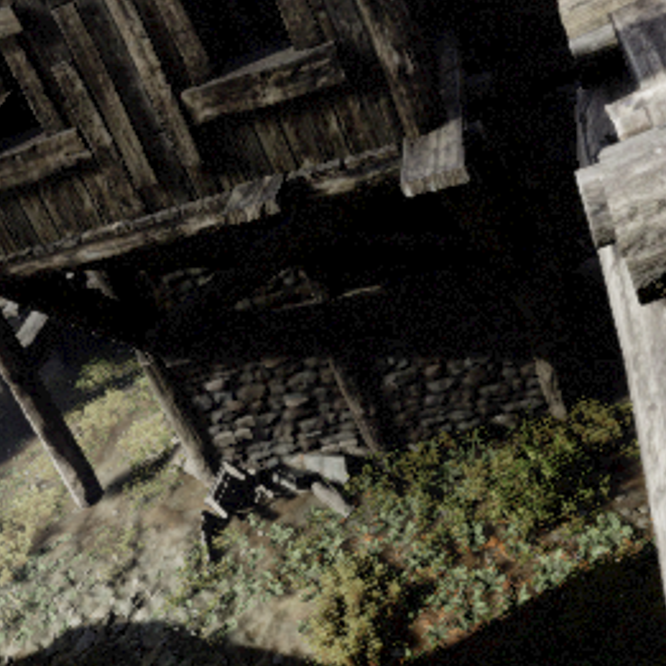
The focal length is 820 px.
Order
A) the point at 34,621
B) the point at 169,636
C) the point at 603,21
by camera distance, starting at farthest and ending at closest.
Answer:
the point at 34,621
the point at 169,636
the point at 603,21

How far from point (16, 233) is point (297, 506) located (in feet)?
18.0

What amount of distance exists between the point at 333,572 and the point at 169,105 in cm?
564

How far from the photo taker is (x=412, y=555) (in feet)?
32.1

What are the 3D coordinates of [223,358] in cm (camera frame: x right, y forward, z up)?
(-145, 1092, -24)

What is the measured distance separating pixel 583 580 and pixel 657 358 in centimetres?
680

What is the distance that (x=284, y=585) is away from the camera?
33.5 ft

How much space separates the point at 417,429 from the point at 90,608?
15.5ft

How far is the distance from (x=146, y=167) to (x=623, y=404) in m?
6.80

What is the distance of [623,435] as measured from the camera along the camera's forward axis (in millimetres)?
10152

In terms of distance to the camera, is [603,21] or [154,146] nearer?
[603,21]

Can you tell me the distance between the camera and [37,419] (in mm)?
12171

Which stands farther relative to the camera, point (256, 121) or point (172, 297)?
point (172, 297)

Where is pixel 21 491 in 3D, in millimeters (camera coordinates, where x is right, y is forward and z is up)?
(-5228, 14337, -2490)

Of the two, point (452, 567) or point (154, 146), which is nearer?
point (154, 146)

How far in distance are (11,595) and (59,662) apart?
1.60 meters

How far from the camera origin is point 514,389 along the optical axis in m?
10.6

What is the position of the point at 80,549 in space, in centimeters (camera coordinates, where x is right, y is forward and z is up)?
(-361, 1236, -292)

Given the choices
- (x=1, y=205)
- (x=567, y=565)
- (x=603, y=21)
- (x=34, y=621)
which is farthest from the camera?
(x=34, y=621)

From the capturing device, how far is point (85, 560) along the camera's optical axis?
12118 millimetres

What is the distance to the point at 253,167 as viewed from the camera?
22.3ft

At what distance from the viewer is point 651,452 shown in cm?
205

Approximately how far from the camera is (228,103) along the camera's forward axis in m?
6.36
